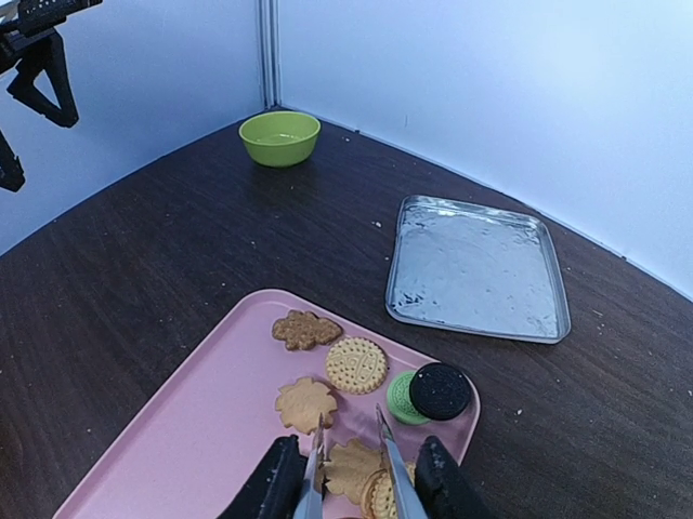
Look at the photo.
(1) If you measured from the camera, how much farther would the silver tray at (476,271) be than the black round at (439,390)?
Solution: 0.117 m
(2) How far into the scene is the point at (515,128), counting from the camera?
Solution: 0.447 m
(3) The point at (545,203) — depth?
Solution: 0.476 m
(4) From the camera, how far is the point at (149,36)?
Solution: 0.439 m
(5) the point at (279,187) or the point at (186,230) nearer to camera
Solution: the point at (186,230)
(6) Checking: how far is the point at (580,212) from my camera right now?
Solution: 0.443 m
